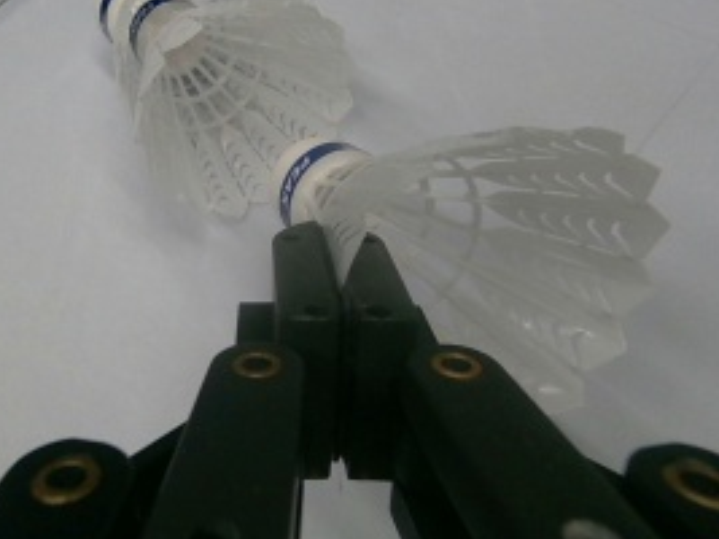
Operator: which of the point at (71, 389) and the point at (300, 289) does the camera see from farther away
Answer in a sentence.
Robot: Of the point at (71, 389) and the point at (300, 289), the camera is farther from the point at (71, 389).
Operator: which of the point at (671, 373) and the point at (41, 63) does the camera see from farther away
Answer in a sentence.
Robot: Of the point at (671, 373) and the point at (41, 63), the camera is farther from the point at (41, 63).
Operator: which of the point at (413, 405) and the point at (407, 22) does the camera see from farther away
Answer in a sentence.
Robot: Of the point at (413, 405) and the point at (407, 22), the camera is farther from the point at (407, 22).
